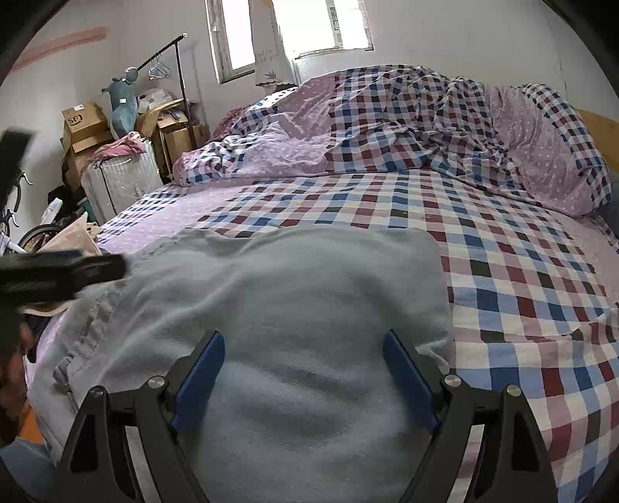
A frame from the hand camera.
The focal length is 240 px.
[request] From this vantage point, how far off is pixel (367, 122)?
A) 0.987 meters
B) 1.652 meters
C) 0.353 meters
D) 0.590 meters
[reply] D) 0.590 meters
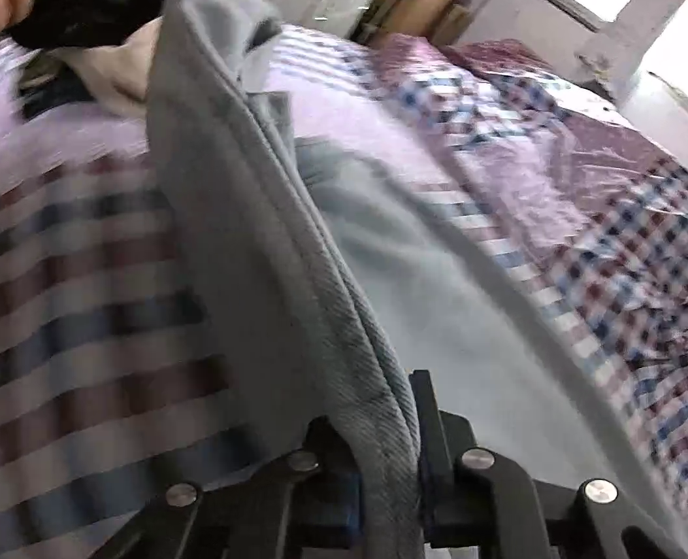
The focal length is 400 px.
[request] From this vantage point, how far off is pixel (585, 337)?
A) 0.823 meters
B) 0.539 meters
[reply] B) 0.539 meters
